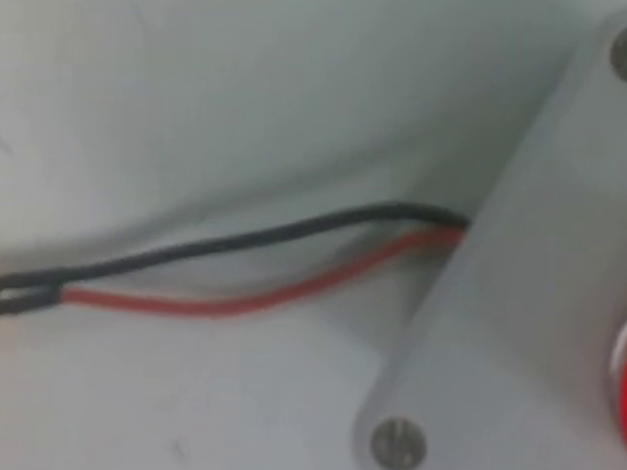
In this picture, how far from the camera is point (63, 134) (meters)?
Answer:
0.238 m
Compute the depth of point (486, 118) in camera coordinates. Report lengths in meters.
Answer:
0.221 m
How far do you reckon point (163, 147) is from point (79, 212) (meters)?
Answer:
0.022 m
